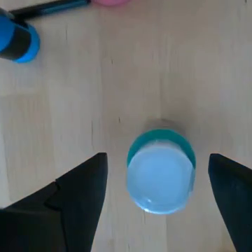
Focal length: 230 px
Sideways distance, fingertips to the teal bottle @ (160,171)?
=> left by 0.2 centimeters
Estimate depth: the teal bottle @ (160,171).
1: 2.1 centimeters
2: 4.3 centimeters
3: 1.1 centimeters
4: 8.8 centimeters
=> 4
